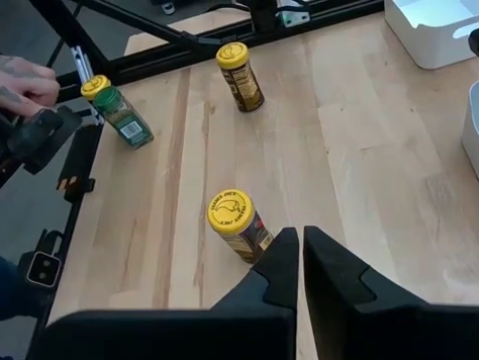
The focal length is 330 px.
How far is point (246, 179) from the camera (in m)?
0.490
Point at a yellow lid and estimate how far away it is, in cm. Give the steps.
Position in the image: (230, 208)
Edges: (207, 211), (253, 211)
Apparent span = 253 - 207 = 46 px
True span ~ 4.9 cm
Depth = focal length * true span / apparent span = 330 * 4.9 / 46 = 35.2 cm
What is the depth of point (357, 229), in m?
0.404
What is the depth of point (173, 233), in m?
0.472
